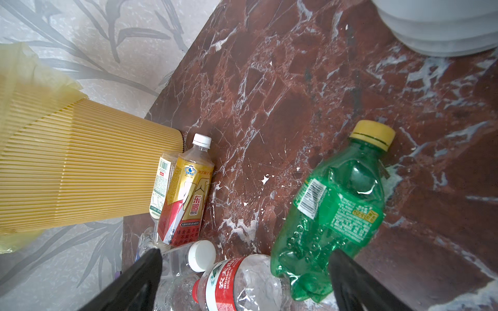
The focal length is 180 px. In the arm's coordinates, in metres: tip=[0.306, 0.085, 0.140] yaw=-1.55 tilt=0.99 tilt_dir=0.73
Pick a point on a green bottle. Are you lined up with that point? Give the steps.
Green bottle: at (333, 204)
Spot straight below the gripper: (310, 233)
Offset right in the picture ~ 0.018 m
Offset up in the picture ~ 0.023 m
Picture right, in the arm's axes = (cos(yaw), sin(yaw)) = (cos(-1.55), sin(-1.55)) = (0.021, -1.000)
Picture up, in the arm's axes = (-sin(yaw), cos(yaw)) = (1.000, 0.021)
Move = offset right * picture right + offset up * picture up = 0.018 * (0.021, -1.000) + 0.023 * (1.000, 0.021) = (0.023, -0.018) m
Target = tip + move = (0.306, 0.085) + (0.023, -0.018) = (0.329, 0.067) m
Distance to move = sqrt(0.023**2 + (-0.018)**2) = 0.029 m
Lined up (within 0.02 m)? 0.029 >= 0.02, so no
